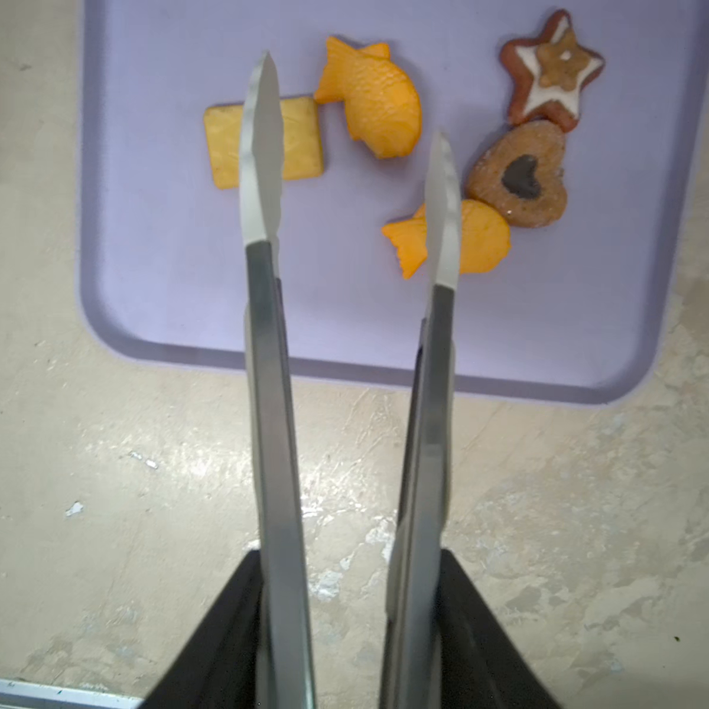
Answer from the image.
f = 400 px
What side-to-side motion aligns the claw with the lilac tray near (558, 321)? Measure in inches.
4.6 in to the right
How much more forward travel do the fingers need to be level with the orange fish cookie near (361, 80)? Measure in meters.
0.167 m
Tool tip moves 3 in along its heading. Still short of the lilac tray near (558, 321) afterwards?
Yes
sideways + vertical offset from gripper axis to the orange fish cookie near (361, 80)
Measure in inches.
0.1 in to the right; 4.4 in up
